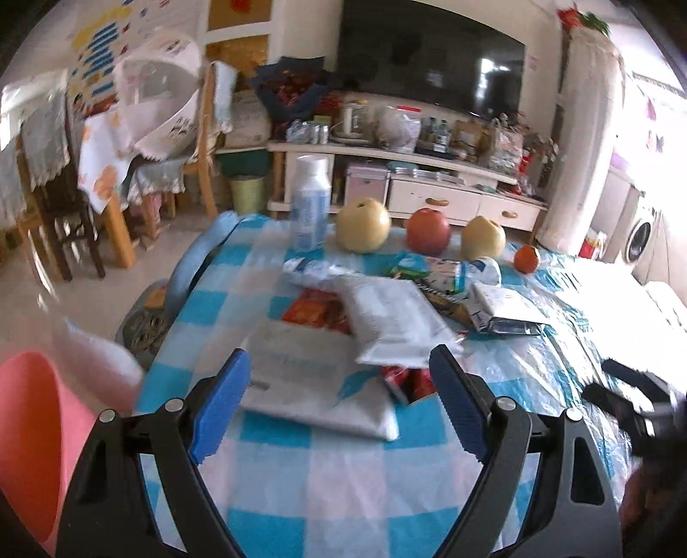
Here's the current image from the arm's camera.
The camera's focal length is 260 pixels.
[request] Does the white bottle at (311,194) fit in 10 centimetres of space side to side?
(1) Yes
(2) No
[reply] 1
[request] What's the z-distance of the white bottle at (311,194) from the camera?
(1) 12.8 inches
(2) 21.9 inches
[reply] 1
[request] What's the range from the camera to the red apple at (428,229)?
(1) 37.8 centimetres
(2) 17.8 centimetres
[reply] 1
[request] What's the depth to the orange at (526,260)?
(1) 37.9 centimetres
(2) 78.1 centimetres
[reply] 1
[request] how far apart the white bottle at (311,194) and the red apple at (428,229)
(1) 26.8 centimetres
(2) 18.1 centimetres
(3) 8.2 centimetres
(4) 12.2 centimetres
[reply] 2
